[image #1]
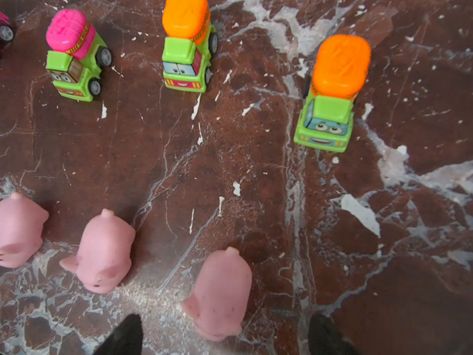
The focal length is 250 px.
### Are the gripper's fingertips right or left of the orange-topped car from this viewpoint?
left

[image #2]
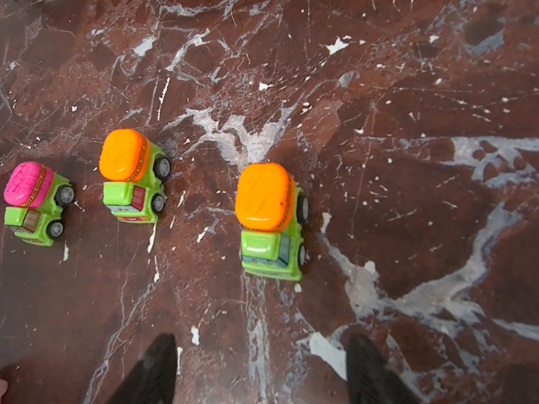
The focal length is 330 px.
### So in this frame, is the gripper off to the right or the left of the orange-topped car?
right

